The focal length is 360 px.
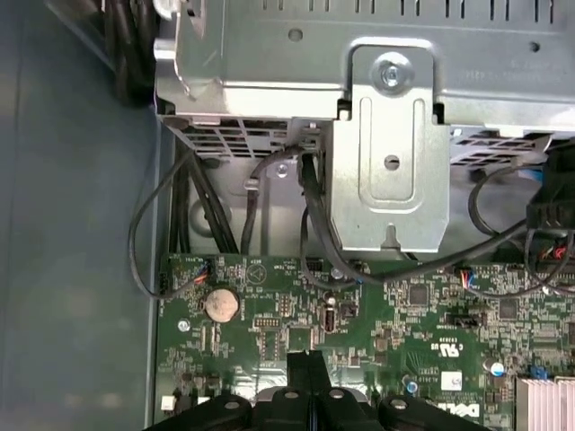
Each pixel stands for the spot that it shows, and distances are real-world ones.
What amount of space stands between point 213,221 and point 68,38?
0.421 ft

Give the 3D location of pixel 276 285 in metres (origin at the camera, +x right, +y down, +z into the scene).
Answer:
(-0.006, 0.041, 0.223)

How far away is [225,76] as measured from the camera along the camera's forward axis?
0.471ft

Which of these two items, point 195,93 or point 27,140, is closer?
point 27,140

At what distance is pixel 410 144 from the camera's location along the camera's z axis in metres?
0.14

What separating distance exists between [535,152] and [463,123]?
0.236ft

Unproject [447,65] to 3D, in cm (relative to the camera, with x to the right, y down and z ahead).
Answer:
(6.7, -6.4, 14.6)

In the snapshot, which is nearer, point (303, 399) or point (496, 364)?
point (303, 399)

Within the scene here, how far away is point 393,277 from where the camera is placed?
212mm

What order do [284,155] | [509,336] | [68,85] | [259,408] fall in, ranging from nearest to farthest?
[259,408], [68,85], [284,155], [509,336]

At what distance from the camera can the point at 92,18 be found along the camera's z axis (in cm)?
13.5

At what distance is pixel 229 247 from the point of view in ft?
0.77

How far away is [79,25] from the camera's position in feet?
0.43

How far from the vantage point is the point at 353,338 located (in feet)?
0.73

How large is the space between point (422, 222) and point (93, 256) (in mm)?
137

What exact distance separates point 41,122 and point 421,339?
0.23 m

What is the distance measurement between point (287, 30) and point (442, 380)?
8.56 inches

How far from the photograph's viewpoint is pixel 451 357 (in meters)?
0.22

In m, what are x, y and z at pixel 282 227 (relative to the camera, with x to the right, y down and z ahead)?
(-0.002, 0.006, 0.238)

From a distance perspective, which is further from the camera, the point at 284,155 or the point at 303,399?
the point at 284,155

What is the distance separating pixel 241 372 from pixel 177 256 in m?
0.08

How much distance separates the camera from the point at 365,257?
22.8cm

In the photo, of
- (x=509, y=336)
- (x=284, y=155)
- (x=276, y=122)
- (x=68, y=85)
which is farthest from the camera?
(x=509, y=336)
